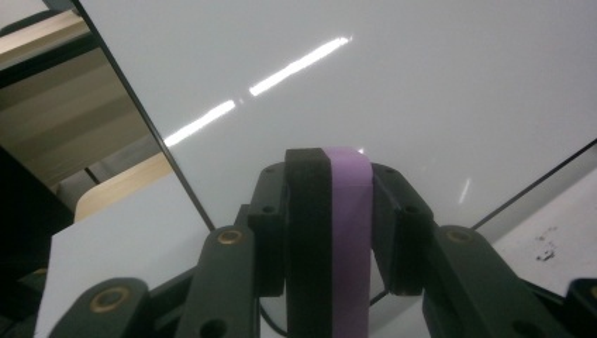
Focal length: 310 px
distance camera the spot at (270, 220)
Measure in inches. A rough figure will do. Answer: Somewhere near 3 in.
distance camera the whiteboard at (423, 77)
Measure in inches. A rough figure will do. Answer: Somewhere near 8 in.
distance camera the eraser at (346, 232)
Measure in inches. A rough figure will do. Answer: Somewhere near 4 in.
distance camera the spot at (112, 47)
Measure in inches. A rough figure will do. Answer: Somewhere near 6 in.
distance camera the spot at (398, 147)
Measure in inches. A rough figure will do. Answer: Somewhere near 7 in.
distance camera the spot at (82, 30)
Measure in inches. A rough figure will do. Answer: Somewhere near 43 in.
